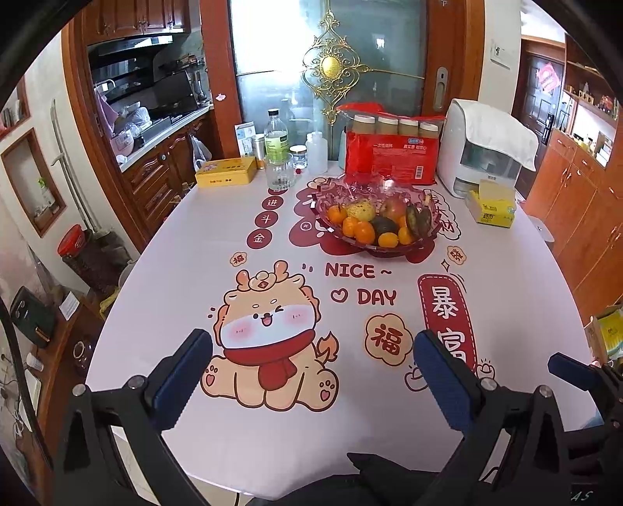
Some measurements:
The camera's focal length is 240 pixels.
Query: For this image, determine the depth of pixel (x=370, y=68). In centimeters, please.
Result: 52.6cm.
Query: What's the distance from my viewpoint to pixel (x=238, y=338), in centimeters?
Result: 35.9cm.
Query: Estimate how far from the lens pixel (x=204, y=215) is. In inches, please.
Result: 22.8in.
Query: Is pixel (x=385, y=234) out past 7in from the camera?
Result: Yes.
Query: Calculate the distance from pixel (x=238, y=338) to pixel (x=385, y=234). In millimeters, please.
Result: 304mm.
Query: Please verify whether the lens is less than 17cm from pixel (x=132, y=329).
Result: No.
